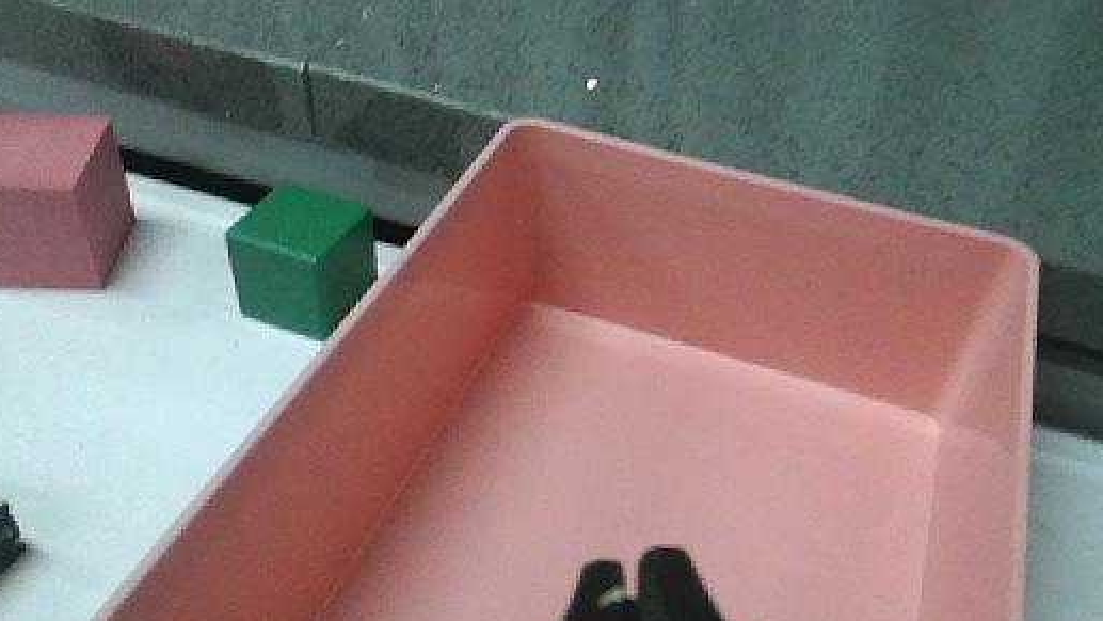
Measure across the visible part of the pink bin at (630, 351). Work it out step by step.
Physical span ≈ 25.5 cm
Opposite edges: (202, 496), (1023, 531)
Apparent span = sqrt((1023 - 202)^2 + (531 - 496)^2) = 822 px
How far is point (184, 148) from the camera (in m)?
0.574
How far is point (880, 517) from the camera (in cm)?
45.9
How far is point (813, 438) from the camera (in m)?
0.489
